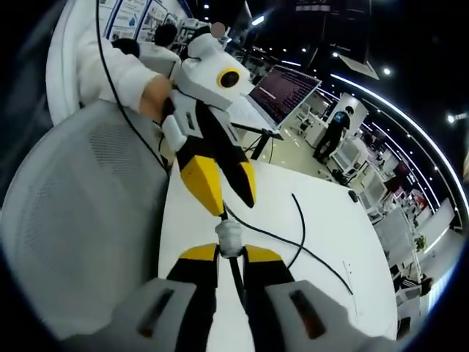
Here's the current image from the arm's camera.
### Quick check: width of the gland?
About 19 millimetres.

